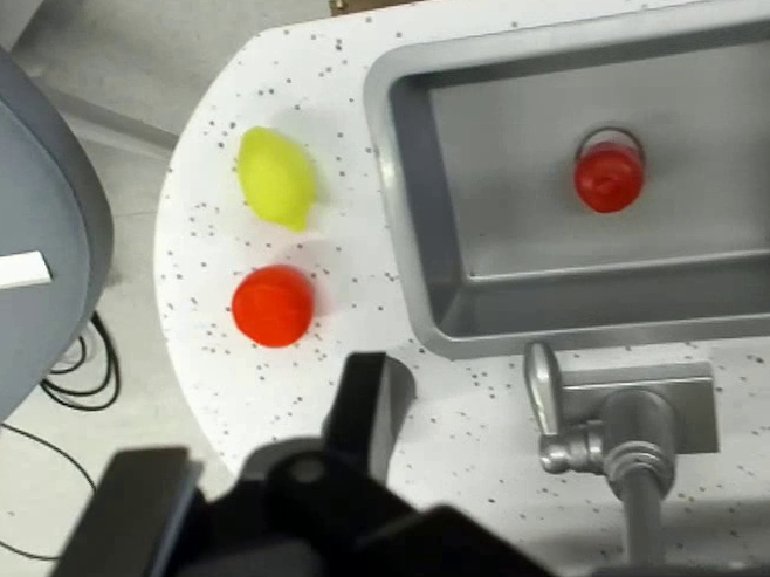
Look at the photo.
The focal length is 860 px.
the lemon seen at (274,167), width approximately 4.4 cm
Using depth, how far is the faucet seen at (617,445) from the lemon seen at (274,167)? approximately 23.0 cm
